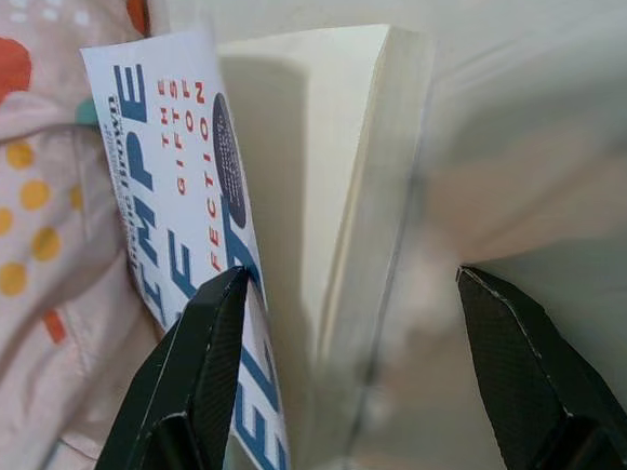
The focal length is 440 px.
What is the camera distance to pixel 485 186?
0.097m

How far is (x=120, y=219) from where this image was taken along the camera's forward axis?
10.47 inches

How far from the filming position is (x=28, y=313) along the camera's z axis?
21.3 cm

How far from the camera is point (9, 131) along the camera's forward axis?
22.6 centimetres

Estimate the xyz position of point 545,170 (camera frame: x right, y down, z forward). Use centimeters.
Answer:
(4.7, -1.3, 8.7)

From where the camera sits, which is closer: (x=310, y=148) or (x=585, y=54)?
(x=585, y=54)

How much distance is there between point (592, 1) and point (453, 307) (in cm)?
6.9

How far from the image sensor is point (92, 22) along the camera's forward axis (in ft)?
0.891

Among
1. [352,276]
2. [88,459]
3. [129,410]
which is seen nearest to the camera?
[129,410]

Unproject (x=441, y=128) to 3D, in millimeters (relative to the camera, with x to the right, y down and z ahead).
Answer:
(31, -26, 103)

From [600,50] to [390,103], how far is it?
0.135 ft

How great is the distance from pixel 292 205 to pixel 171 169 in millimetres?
59

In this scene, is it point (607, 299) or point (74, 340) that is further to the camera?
point (74, 340)

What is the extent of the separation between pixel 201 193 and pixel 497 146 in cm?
8.5

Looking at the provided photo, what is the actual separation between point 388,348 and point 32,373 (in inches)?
6.93

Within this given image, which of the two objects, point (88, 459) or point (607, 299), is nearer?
point (607, 299)

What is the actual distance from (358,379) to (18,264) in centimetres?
18.6

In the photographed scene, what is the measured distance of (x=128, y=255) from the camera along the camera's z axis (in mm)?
262

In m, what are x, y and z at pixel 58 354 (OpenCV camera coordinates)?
(-0.124, 0.059, 0.215)

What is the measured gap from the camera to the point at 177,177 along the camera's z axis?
0.151 meters

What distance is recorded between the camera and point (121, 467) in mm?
61

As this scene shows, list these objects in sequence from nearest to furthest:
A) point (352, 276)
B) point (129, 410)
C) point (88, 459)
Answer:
point (129, 410) < point (352, 276) < point (88, 459)

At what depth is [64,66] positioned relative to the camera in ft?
0.819
